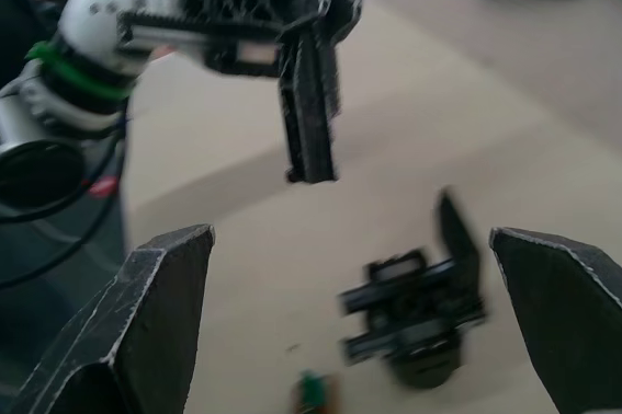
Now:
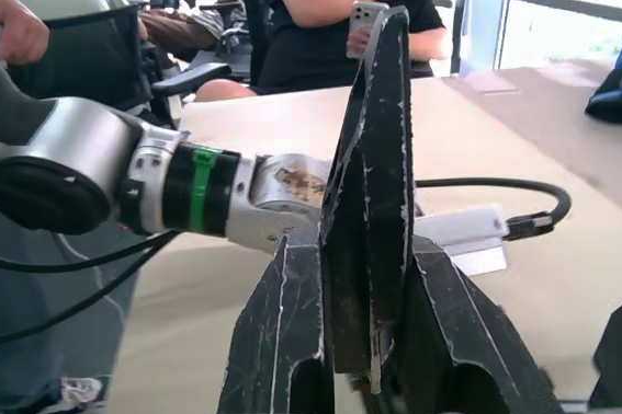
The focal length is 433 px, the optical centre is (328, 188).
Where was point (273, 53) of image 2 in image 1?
out of view
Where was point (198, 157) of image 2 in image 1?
moved
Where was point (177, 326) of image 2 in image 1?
hidden
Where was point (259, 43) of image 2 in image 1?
out of view
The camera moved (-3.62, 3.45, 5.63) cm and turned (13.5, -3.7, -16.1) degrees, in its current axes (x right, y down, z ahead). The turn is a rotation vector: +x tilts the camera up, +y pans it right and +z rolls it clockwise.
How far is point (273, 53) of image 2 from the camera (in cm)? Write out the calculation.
Same point in image 1: out of view, so can't triangulate
Depth ~ 119.2 cm
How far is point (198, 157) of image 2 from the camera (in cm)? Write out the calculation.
Same point in image 1: it moved, so can't triangulate
Depth ~ 25.5 cm
